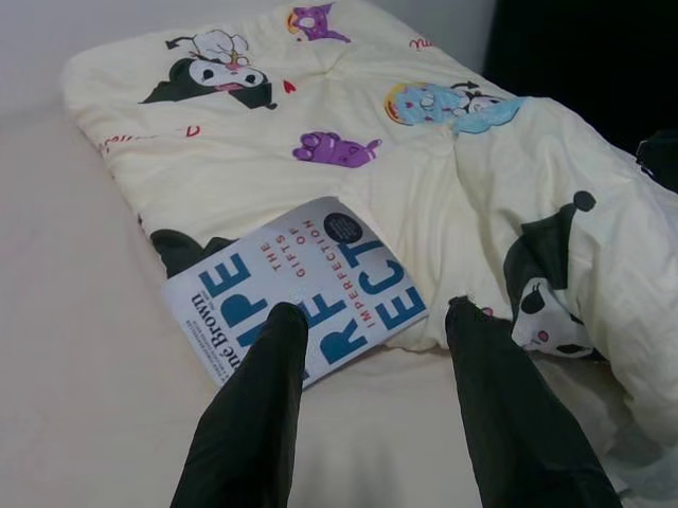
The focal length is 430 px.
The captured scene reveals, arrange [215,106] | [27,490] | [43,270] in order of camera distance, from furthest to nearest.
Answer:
[215,106]
[43,270]
[27,490]

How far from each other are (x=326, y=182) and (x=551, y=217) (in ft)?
0.840

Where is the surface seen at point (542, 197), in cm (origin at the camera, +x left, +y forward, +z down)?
(-17.5, 37.5, -4.9)

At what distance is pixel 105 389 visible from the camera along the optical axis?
404mm

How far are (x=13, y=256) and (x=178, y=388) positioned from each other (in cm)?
29.7

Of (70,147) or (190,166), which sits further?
(70,147)

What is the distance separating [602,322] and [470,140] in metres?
0.219

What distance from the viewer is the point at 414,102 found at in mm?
658

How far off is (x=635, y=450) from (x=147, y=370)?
0.453 meters

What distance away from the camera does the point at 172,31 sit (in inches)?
29.33

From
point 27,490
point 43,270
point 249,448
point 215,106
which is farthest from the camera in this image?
point 215,106

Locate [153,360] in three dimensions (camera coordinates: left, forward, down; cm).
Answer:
(18.6, 42.4, 10.5)

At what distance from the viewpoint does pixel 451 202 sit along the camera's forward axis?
16.33 inches

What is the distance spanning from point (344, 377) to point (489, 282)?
0.159 metres

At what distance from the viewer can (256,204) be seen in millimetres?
494

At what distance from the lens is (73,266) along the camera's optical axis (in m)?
0.507

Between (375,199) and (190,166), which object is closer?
(375,199)

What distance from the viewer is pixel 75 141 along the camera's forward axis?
677 mm

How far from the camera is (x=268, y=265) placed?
39.2 centimetres

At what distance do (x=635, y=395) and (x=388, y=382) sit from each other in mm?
204

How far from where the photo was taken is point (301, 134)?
59.2cm

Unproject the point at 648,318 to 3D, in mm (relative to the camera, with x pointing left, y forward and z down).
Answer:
(-231, 323, 48)
